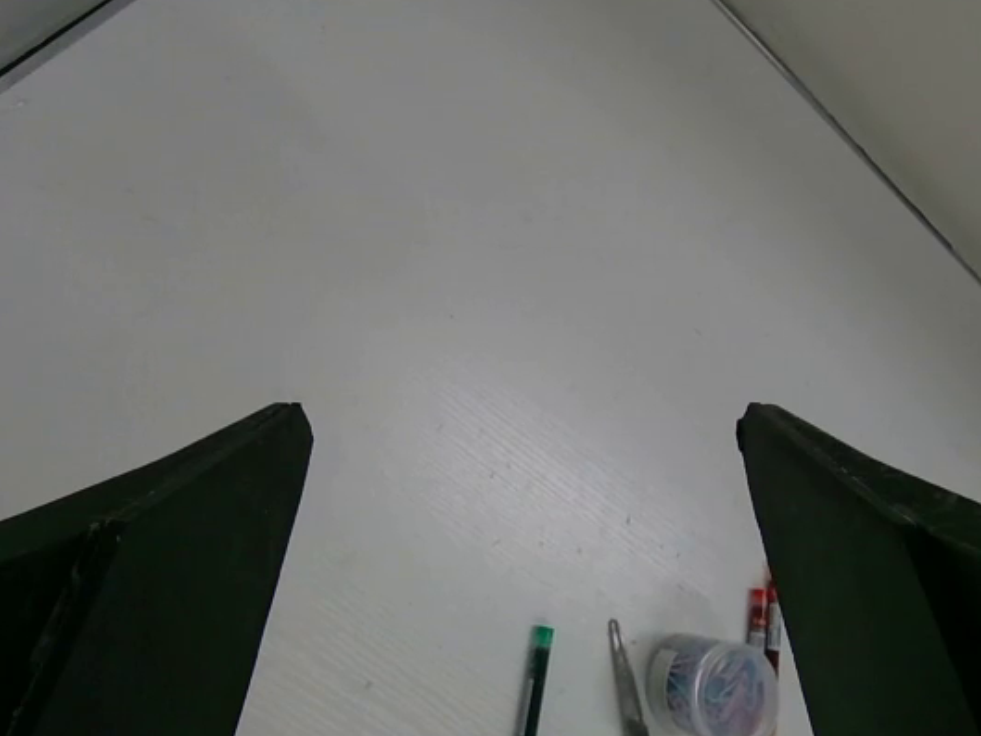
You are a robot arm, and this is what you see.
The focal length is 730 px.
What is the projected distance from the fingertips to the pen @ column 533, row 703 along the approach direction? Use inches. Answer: 0.5
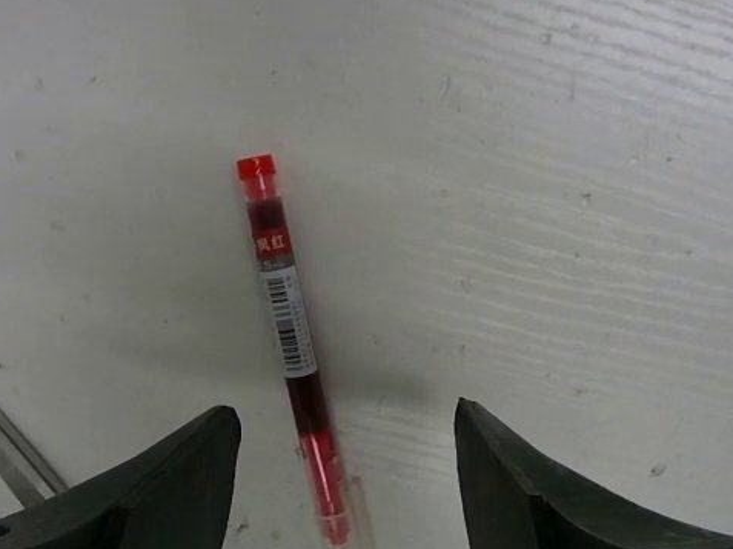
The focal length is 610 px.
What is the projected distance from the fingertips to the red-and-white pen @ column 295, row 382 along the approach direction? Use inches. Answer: 0.7
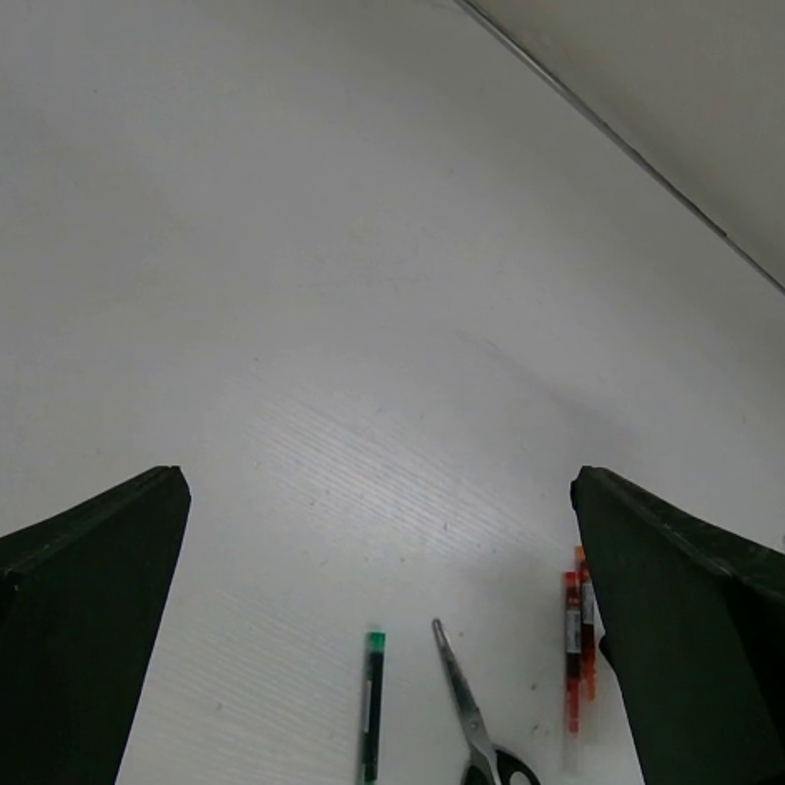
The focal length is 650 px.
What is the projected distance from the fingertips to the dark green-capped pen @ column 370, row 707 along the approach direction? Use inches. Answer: 1.0
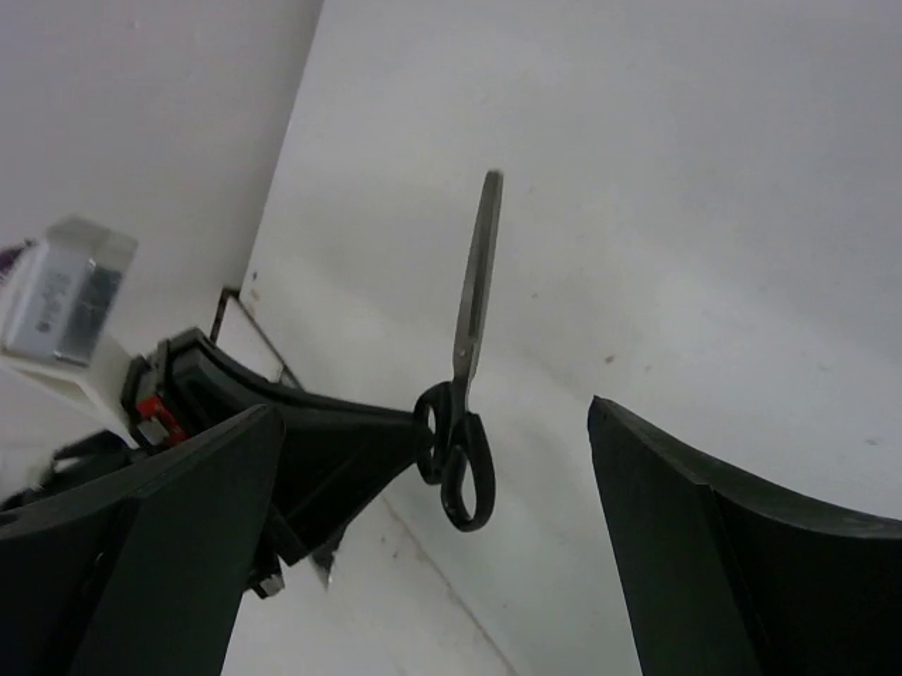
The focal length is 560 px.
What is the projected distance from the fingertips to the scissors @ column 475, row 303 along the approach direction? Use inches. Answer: 3.3
